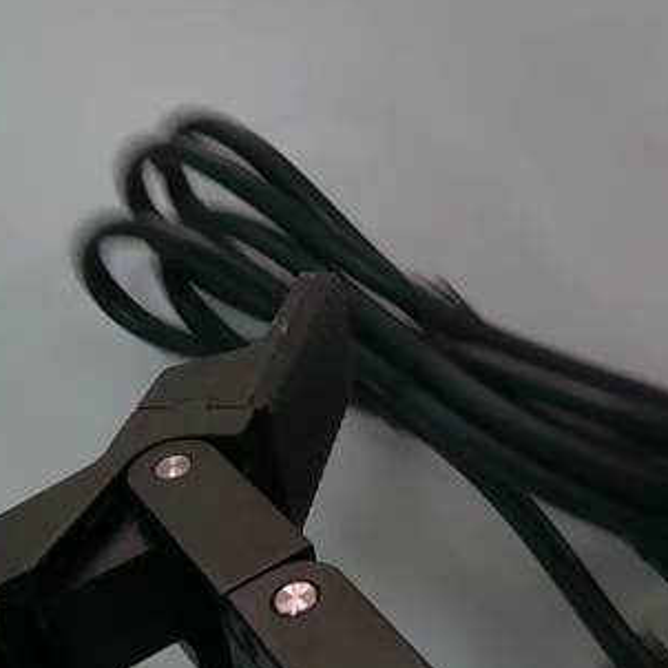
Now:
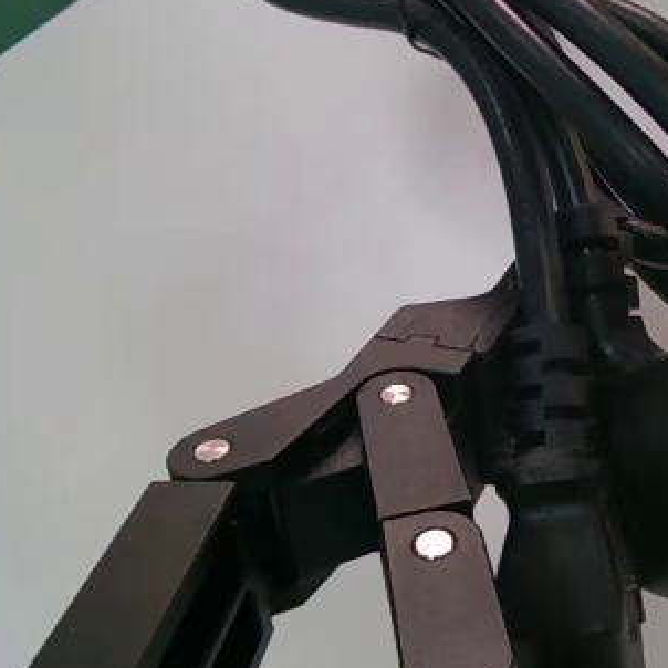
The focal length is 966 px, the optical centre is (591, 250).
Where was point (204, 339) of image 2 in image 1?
out of view
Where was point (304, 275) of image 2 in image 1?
out of view
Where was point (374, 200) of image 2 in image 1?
out of view
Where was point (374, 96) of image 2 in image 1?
out of view
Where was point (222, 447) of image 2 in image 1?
on the gripper
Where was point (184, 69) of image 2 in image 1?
out of view
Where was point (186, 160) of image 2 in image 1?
out of view
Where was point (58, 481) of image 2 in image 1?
out of view
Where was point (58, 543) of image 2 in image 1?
out of view
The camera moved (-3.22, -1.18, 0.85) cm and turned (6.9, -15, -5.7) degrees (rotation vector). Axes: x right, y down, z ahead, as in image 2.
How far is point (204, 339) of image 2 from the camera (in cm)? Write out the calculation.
In image 1: out of view, so can't triangulate
Estimated depth ≈ 31.5 cm
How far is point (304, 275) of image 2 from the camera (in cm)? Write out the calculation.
In image 1: out of view, so can't triangulate
Estimated depth ≈ 31.6 cm
